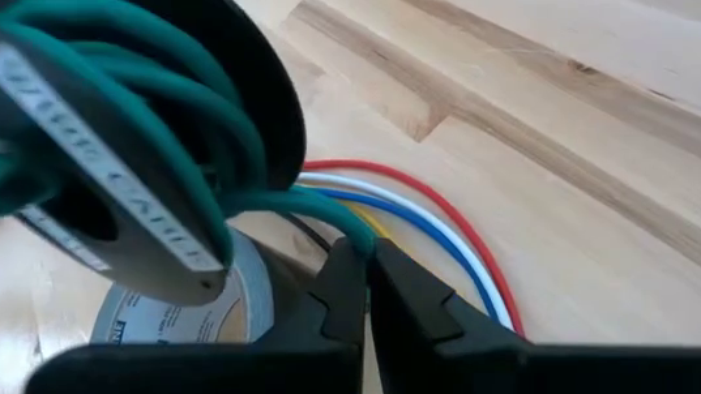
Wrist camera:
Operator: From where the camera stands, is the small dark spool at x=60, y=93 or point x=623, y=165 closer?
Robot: the small dark spool at x=60, y=93
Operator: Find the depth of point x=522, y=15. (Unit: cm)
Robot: 25.8 cm
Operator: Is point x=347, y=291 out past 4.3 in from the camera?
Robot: no
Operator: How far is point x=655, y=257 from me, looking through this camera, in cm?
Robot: 18.5 cm
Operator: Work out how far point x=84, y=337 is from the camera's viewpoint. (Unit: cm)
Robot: 30.3 cm
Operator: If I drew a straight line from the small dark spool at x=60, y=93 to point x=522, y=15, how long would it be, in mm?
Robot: 266 mm
